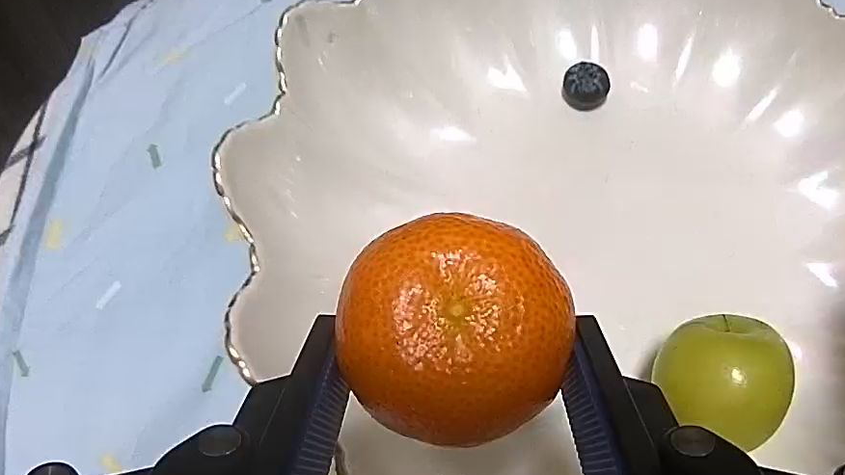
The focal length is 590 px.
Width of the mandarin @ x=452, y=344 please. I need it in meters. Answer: It measures about 0.041 m.
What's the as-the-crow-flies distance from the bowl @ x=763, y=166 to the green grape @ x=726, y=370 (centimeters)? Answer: Estimated: 12.5 cm.
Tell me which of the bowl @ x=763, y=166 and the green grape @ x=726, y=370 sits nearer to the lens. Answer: The green grape is nearer.
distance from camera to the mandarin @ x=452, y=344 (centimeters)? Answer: Its depth is about 9.3 cm.
